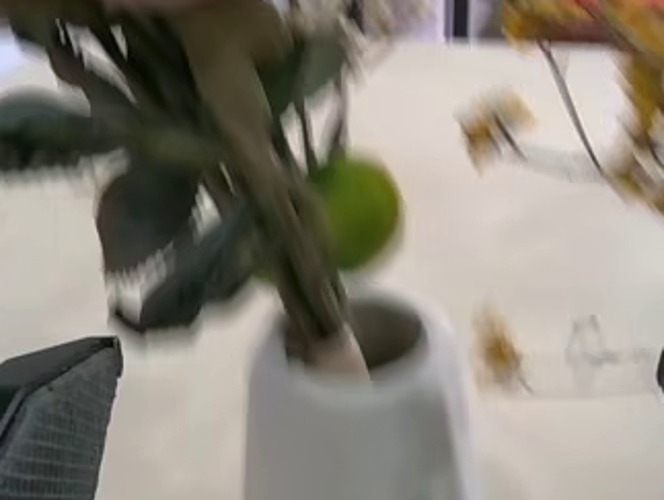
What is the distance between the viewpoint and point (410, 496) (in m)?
0.175

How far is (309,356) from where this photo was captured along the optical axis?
0.577ft

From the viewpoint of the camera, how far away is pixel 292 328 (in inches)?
7.02

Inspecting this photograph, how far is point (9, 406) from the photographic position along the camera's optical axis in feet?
0.243

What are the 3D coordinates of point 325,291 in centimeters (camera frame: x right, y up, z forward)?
(-0.1, -0.9, 17.1)

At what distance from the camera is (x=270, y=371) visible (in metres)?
0.171

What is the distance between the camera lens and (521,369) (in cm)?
37.7

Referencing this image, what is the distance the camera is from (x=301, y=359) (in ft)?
0.579

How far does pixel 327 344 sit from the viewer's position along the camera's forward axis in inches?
6.91

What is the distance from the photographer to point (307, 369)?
0.570ft

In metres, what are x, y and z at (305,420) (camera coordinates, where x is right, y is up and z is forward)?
(-0.006, -0.036, 0.167)
